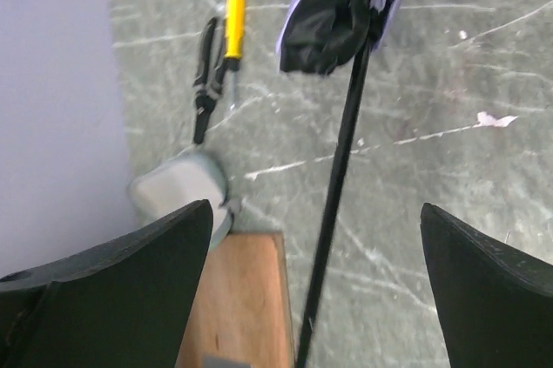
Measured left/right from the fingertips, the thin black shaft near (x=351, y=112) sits 2.6 cm right.
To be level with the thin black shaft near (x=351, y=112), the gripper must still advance 21.7 cm.
